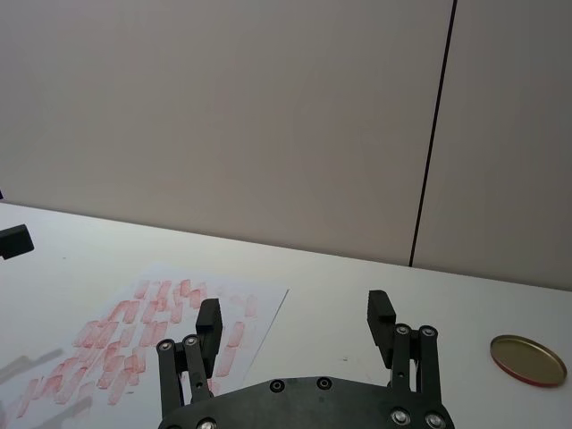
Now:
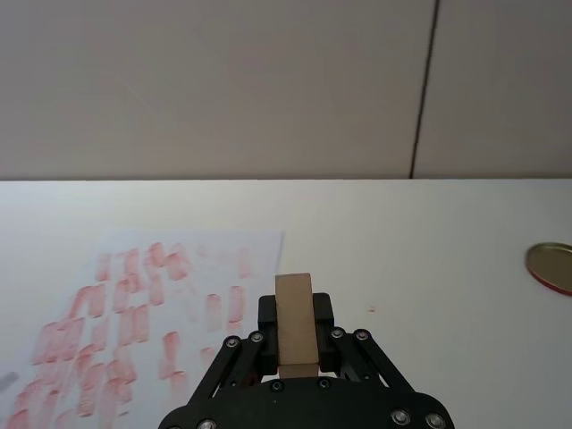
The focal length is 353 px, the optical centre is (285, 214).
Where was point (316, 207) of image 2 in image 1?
[321, 275]
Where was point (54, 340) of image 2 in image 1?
[93, 332]
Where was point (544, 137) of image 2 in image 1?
[524, 247]
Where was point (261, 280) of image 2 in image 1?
[261, 320]
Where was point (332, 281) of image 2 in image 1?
[318, 332]
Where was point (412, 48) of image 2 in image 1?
[410, 161]
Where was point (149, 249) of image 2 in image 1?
[180, 283]
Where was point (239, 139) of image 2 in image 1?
[269, 212]
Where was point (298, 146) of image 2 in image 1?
[316, 224]
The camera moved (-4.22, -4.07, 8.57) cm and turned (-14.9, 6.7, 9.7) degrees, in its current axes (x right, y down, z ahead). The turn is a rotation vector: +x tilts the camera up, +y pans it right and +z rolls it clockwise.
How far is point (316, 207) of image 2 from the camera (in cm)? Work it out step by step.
In image 1: (321, 275)
Lens distortion: small
Corrected for the turn = (321, 275) rotated by (14.9, -6.7, -9.7) degrees = (281, 179)
Disparity in x = 281 - 316 = -35 px
Pixels from centre = 281 - 285 = -4 px
Depth = (focal length * move right - pixels from centre * move ahead) / disparity = (353 * (-4.22) - (-4) * 8.57) / (-35) = (-1489.66 - (-34.28)) / (-35) = -1455.38 / (-35) = 41.6 cm
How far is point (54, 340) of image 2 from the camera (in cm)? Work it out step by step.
In image 1: (93, 332)
Lens distortion: small
Corrected for the turn = (93, 332) rotated by (14.9, -6.7, -9.7) degrees = (66, 275)
Disparity in y = 275 - 340 = -65 px
Pixels from centre = 275 - 214 = 61 px
Depth = (focal length * move down - pixels from centre * move ahead) / disparity = (353 * (-4.07) - 61 * 8.57) / (-65) = (-1436.71 - 522.77) / (-65) = -1959.48 / (-65) = 30.1 cm
